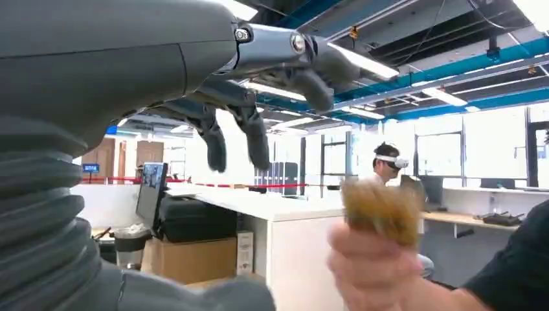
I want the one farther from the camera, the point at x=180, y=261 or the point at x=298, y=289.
the point at x=180, y=261

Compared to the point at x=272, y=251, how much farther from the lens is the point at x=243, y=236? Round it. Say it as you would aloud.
thirty-nine centimetres

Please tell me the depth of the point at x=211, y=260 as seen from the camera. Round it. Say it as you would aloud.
eighty-four centimetres

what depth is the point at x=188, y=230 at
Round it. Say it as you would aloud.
eighty-one centimetres

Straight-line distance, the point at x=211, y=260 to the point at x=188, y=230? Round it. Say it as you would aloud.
twelve centimetres

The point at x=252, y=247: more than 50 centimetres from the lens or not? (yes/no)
yes

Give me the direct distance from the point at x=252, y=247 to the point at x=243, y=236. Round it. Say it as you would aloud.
five centimetres

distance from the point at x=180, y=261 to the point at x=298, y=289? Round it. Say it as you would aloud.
forty-two centimetres

